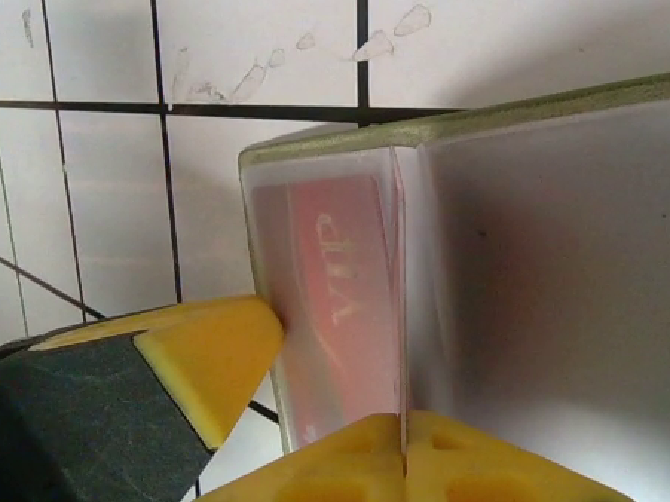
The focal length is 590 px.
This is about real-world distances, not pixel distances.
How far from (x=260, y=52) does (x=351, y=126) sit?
1.62 inches

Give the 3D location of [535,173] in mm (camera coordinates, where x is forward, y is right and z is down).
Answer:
(106, 37, -15)

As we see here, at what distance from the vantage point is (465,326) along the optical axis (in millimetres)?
126

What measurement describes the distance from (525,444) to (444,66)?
82 millimetres

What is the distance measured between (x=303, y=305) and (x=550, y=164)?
8.5 cm

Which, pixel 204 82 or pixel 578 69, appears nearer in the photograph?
pixel 578 69

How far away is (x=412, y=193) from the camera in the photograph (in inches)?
5.08

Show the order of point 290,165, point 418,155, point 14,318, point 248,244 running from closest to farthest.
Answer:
point 418,155 → point 290,165 → point 248,244 → point 14,318

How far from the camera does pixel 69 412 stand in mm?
143

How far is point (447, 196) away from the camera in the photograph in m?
0.122

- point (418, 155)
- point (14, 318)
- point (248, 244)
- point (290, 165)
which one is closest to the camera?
point (418, 155)

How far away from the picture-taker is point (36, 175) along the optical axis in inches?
12.70

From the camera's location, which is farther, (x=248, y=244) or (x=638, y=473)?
(x=248, y=244)

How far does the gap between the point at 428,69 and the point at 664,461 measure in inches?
3.55

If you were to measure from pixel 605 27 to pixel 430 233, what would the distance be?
0.054 meters

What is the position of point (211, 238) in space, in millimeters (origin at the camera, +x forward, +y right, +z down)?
(207, -42, -5)

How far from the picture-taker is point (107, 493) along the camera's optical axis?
0.146 meters

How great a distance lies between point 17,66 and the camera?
0.312m

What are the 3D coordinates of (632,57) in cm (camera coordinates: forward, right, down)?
(9.5, 5.1, -3.3)

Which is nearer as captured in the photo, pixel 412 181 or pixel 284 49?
pixel 412 181

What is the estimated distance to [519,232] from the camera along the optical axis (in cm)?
11.1

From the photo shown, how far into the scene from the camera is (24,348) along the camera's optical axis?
0.144 m

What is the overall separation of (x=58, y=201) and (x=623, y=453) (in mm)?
285
